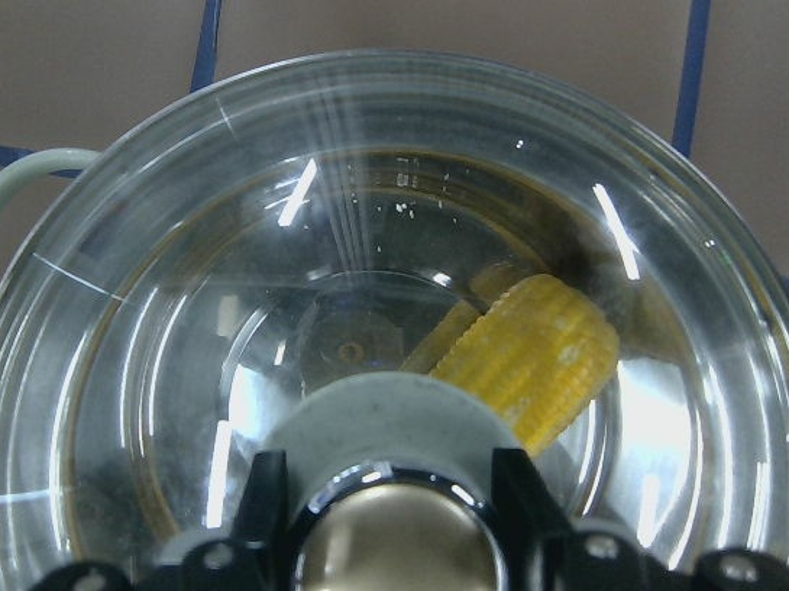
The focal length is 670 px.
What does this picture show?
It shows a close view from above of a clear-lidded pot with a piece of corn inside and a gripper at the lid's knob.

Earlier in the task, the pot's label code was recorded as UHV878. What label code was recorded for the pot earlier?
UHV878

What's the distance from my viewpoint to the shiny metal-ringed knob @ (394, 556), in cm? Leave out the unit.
13.0

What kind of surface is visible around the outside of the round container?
Brownish tiles with blue lines between them

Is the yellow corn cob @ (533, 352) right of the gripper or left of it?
right

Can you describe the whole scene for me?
A round pot with a clear lid is seen from above, with a piece of yellow corn visible through the lid. Dark gripper fingers are at the bottom edge, on either side of the lid's shiny knob. Bright reflections show on the lid and the pot.

